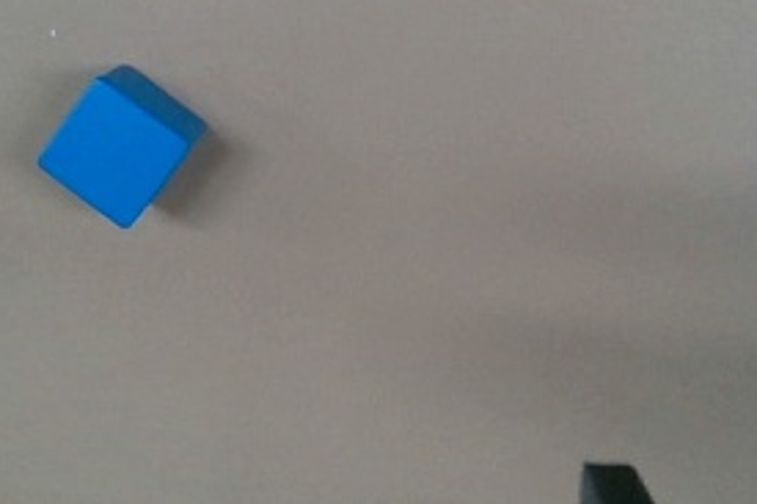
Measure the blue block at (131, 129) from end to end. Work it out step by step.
Actual size ≈ 6.1 cm
Endpoints: (79, 200), (162, 89)
Apparent size = sqrt((162 - 79)^2 + (200 - 89)^2) = 139 px
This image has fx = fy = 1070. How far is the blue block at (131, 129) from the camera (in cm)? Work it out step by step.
Depth = focal length * actual size / apparent size = 1070 * 6.1 / 139 = 47.0 cm
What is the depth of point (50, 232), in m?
0.516
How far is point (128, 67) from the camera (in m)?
0.499
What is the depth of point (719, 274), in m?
0.512
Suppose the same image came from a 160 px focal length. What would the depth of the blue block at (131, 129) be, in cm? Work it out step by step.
Depth = focal length * actual size / apparent size = 160 * 6.1 / 139 = 7.0 cm
